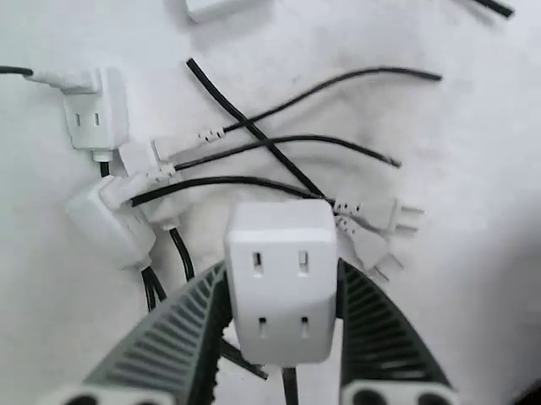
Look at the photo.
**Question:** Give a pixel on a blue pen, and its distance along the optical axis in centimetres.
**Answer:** I can't tell, because I don't see any blue pen.

